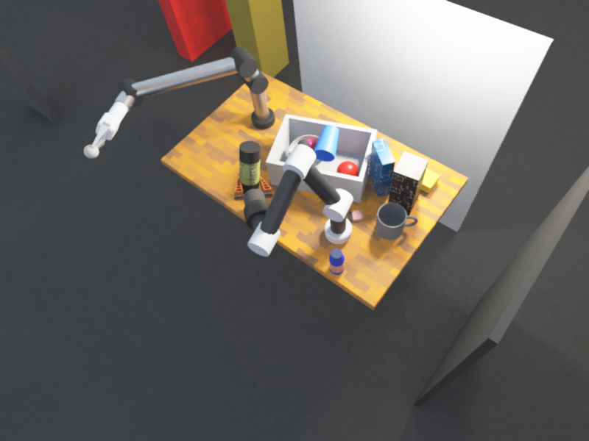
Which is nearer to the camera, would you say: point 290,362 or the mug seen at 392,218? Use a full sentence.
In this photo, of point 290,362 and the mug seen at 392,218, the one closer to the camera is the mug seen at 392,218.
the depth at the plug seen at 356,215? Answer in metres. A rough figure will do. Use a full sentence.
The distance from the camera to the plug seen at 356,215 is 1.4 m.
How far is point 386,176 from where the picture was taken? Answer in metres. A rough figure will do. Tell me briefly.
Along the camera's viewing axis, point 386,176 is 1.3 m out.
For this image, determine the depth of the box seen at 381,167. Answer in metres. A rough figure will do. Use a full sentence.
The box seen at 381,167 appears at a camera distance of 1.3 m.
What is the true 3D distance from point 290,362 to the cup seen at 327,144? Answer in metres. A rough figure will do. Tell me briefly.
Straight-line distance, point 290,362 to the cup seen at 327,144: 1.0 m.
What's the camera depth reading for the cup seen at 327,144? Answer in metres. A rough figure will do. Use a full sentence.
Looking through the camera, the cup seen at 327,144 is about 1.3 m away.
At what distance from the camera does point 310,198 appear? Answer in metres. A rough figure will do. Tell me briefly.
Point 310,198 appears at a camera distance of 1.4 m.
